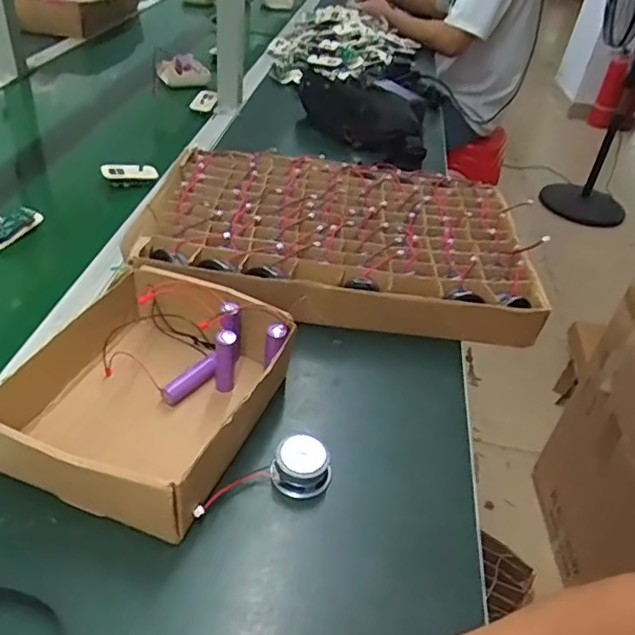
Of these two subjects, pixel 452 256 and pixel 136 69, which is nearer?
pixel 452 256

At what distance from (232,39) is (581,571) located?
1.192m

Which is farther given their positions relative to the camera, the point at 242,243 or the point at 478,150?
the point at 478,150

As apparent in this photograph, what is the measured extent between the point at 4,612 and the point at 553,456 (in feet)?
3.938

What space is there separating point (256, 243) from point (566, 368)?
4.041 feet

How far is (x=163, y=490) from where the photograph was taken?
1.291ft

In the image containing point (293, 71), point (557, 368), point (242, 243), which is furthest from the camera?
point (557, 368)

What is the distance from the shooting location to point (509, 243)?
0.715 metres

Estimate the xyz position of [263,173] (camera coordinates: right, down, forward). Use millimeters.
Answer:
(-74, -198, 810)

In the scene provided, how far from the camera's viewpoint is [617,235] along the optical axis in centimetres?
235.1

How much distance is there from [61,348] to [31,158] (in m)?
0.925

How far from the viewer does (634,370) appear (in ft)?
3.234

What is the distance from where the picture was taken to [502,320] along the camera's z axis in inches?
24.62

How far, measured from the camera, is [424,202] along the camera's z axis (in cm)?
78.6

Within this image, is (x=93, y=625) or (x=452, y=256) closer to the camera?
(x=93, y=625)

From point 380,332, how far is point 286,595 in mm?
310

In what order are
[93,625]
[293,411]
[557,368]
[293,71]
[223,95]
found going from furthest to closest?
[557,368] > [293,71] > [223,95] > [293,411] > [93,625]

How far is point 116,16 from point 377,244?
4.051 ft

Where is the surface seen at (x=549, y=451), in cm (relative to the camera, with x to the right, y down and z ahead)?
(53.2, 30.6, 134.8)

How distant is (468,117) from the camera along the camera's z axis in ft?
5.382

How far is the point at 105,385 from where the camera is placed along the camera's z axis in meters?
0.530

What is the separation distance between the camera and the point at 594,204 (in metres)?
2.238

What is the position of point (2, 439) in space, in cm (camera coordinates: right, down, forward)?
(-22.4, 8.7, 41.7)
